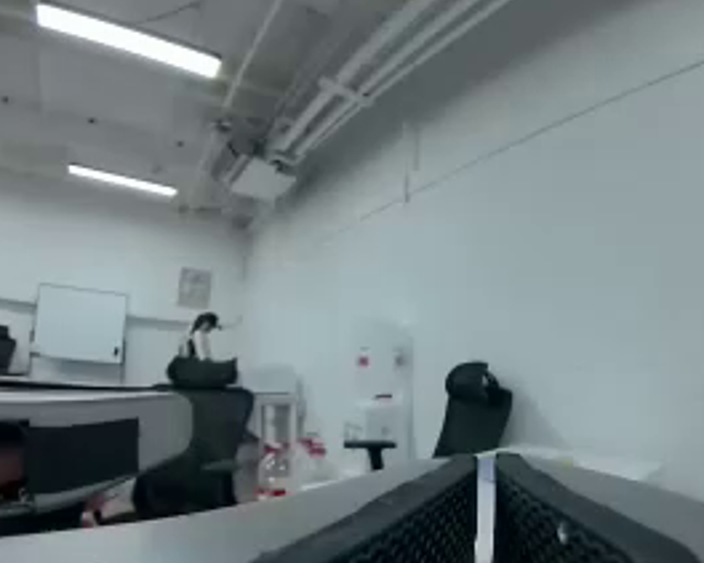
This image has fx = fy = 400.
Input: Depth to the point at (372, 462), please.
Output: 6 ft.
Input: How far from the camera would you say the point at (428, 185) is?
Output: 8 ft.
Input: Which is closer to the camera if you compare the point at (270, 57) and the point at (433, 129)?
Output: The point at (433, 129).
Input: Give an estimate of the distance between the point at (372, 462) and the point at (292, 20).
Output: 11 ft.
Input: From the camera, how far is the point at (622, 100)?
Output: 4 ft.
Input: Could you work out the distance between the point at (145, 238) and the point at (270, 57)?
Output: 11 ft.
